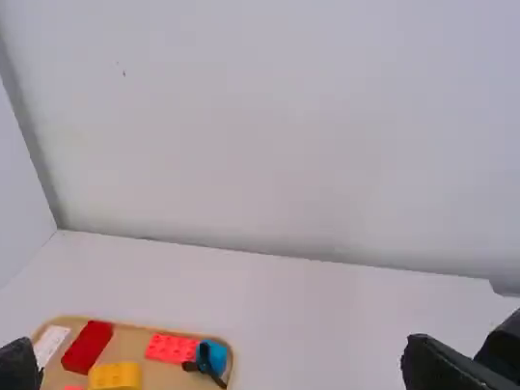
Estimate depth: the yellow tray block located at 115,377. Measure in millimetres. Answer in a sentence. Seen from the camera, the yellow tray block located at 115,377 lies at a depth of 420 millimetres.
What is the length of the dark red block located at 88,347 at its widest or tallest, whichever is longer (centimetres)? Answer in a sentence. Physically, the dark red block located at 88,347 is about 7.0 centimetres in length.
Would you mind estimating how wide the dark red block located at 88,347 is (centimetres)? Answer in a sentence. The dark red block located at 88,347 has a width of 3.4 centimetres.
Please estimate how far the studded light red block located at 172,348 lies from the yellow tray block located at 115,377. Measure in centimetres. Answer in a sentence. As the crow flies, the studded light red block located at 172,348 to the yellow tray block located at 115,377 is 7.3 centimetres.
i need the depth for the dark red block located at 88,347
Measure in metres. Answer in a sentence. The dark red block located at 88,347 has a depth from the camera of 0.460 metres.
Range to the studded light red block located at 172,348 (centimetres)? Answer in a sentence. In this image, the depth of the studded light red block located at 172,348 is roughly 45.9 centimetres.
